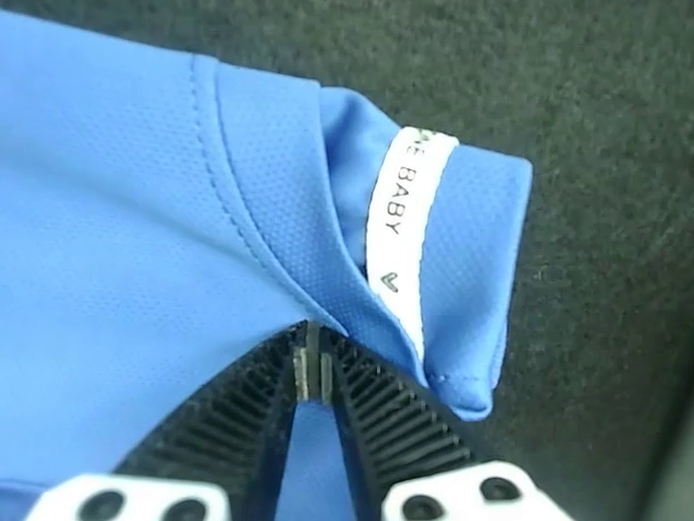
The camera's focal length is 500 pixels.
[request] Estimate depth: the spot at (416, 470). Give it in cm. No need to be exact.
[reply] 8
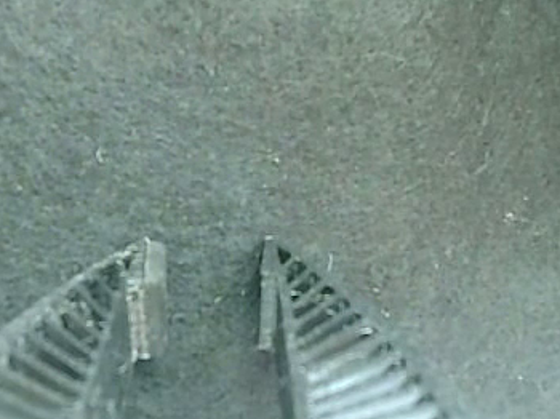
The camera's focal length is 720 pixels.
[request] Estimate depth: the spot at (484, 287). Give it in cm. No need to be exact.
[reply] 14
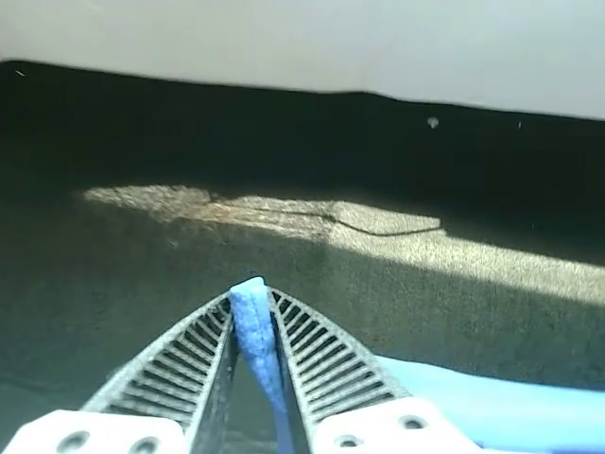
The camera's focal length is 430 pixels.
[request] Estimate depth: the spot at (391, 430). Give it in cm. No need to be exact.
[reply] 7
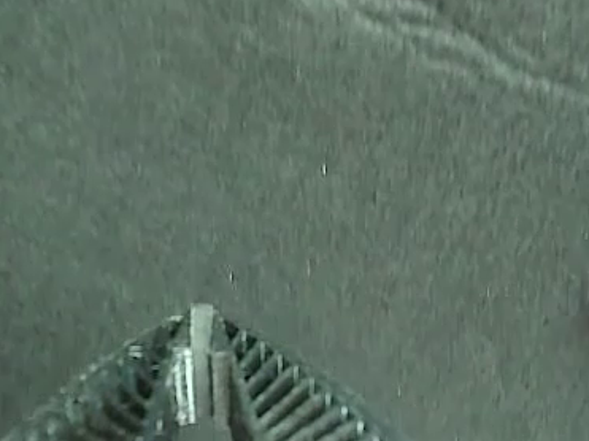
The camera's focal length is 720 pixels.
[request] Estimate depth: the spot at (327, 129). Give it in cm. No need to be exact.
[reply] 22
